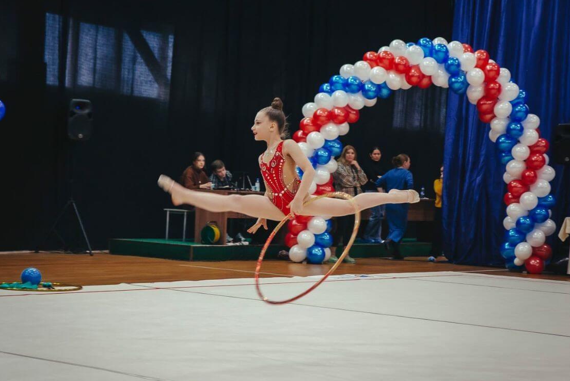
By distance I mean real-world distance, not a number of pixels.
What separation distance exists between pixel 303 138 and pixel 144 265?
2.49 m

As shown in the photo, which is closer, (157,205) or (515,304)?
(515,304)

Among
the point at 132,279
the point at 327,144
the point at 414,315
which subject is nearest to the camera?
the point at 414,315

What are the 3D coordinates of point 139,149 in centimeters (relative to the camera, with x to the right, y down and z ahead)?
(-219, -62, 1119)

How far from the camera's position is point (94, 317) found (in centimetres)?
454

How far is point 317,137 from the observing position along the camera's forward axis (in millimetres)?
9144

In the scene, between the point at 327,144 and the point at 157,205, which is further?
the point at 157,205

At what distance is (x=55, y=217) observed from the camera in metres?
10.3

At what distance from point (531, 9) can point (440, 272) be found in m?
4.09

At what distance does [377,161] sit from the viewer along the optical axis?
12.3 metres

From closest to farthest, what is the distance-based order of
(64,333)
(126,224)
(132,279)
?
(64,333) → (132,279) → (126,224)

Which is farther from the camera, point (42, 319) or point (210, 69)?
point (210, 69)

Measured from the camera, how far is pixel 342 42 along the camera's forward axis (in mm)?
13664

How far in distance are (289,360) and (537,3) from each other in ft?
28.0

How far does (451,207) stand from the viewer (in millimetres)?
11194

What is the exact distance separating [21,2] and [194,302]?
20.3 ft

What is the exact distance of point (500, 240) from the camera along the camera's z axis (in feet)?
35.1

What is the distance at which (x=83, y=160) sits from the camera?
10.6 metres

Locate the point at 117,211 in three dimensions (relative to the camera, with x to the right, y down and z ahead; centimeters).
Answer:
(-247, 32, 1103)

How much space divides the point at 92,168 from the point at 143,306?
19.5 ft

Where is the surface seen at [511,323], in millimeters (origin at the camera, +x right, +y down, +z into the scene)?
(1504, 887, 4989)

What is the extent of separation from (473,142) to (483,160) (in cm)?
32

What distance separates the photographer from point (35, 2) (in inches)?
394
